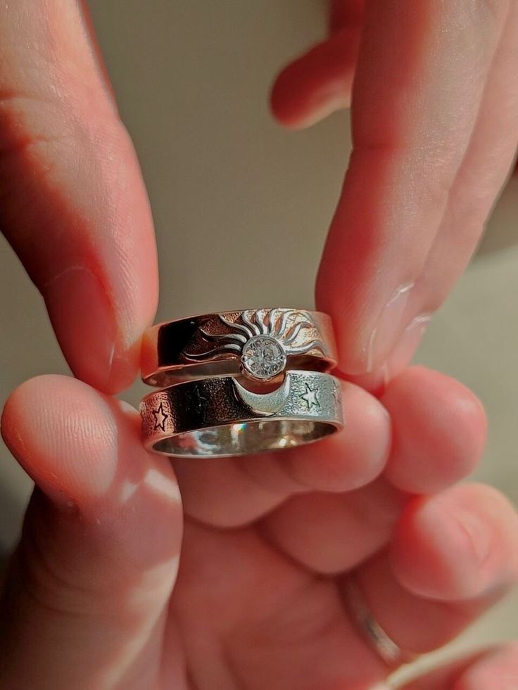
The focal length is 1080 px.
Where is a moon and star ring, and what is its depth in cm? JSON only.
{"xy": [240, 383], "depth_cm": 11.7}
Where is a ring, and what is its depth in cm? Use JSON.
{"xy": [240, 416], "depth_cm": 11.4}
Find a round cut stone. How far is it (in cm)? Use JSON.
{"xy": [263, 356], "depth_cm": 11.5}
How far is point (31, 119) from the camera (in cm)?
11.4
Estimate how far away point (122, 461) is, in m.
0.11
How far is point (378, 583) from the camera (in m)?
0.15
